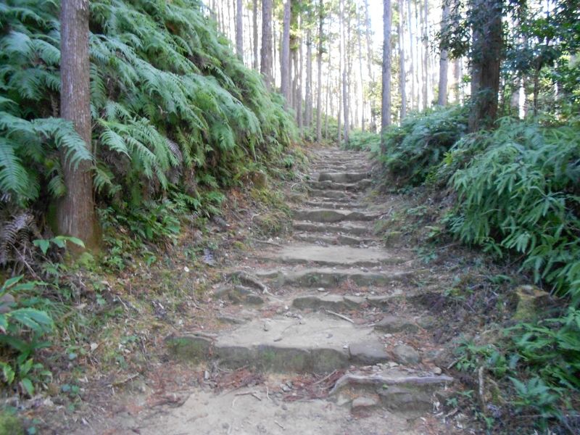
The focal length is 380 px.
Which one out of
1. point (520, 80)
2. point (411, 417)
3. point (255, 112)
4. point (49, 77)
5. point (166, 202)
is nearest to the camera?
point (411, 417)

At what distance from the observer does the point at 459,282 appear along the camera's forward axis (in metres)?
4.27

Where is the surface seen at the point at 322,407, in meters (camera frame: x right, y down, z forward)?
(0.28, 1.60, 3.17)

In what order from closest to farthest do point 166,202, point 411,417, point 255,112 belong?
point 411,417
point 166,202
point 255,112

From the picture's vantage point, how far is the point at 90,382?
304 centimetres

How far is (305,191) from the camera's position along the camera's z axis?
8.86 meters

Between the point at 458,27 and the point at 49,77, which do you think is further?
the point at 458,27

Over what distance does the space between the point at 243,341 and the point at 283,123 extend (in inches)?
287

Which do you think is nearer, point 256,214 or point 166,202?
point 166,202

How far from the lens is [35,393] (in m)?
2.71

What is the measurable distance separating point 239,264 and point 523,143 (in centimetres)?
418

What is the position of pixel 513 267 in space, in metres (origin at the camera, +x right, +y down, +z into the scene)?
(2.44, 0.54, 4.12)

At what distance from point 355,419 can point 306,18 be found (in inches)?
825

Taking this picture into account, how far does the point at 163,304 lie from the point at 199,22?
18.0 ft

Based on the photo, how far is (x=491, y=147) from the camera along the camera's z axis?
5.23 metres

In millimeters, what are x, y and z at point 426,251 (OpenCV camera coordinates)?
(1980, 488, 5469)

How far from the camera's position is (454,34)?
6500 millimetres

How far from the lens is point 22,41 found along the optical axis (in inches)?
143

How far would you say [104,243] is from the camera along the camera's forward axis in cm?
403

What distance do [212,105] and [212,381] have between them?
391 centimetres

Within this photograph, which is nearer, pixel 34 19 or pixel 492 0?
pixel 34 19

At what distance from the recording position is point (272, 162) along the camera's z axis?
29.6 ft

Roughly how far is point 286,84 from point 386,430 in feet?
43.8
